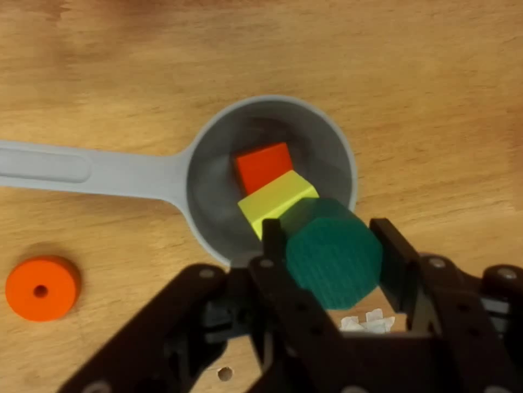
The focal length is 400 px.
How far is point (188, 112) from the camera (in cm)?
23.2
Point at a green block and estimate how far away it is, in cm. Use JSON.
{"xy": [334, 246], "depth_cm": 15.3}
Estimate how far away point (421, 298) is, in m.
0.111
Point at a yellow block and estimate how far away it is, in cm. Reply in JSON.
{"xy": [274, 198], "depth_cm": 19.8}
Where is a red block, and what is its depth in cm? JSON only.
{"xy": [262, 164], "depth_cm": 20.9}
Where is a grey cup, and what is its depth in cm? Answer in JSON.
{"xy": [189, 179], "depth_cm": 19.5}
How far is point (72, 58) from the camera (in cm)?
21.4
